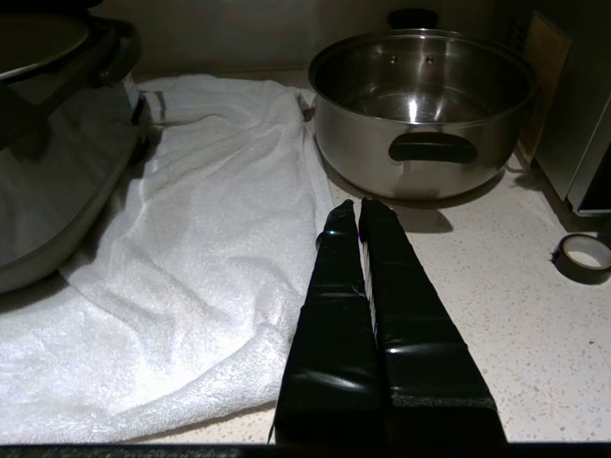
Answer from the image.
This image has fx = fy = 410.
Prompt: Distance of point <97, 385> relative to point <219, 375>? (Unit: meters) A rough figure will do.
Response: around 0.11 meters

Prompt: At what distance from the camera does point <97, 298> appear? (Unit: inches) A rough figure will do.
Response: around 15 inches

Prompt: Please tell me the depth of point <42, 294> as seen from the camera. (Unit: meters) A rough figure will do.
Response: around 0.40 meters

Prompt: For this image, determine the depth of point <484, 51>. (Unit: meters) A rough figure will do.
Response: around 0.51 meters

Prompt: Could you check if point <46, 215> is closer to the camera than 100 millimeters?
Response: no

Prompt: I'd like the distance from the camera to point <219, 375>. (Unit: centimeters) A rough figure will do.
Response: around 30 centimeters

